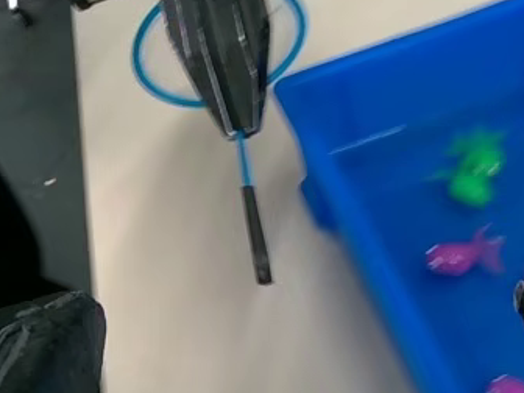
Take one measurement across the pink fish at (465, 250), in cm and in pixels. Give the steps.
True span ≈ 3.7 cm
Edges: (425, 254), (500, 248)
Span in pixels = √((500 - 425)² + (254 - 248)²) = 75 px
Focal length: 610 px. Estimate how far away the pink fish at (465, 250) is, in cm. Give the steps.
Distance from the camera = focal length × true span / span in pixels = 610 × 3.7 / 75 = 30.1 cm
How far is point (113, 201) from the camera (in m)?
0.420
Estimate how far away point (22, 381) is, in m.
0.066
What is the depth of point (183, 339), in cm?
33.3
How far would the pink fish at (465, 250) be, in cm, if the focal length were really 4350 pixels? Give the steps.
Distance from the camera = focal length × true span / span in pixels = 4350 × 3.7 / 75 = 214.6 cm
